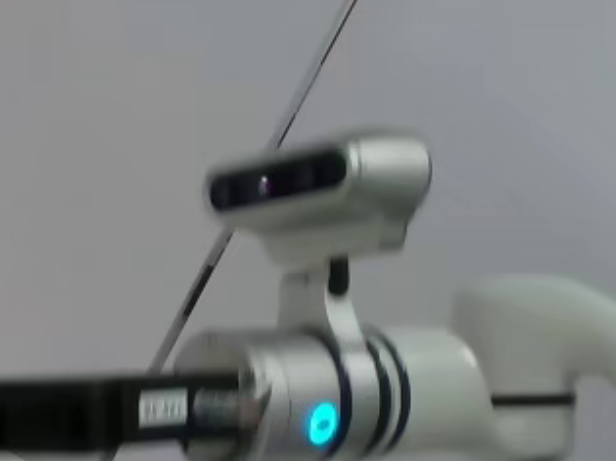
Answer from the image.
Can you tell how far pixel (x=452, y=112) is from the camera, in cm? About 84.1 cm
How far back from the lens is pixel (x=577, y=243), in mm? About 825 mm
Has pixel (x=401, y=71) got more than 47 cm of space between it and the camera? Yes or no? Yes
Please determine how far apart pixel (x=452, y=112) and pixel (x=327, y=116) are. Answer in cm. About 8.5 cm
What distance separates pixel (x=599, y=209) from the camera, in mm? About 824 mm
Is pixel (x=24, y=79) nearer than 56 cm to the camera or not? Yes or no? No
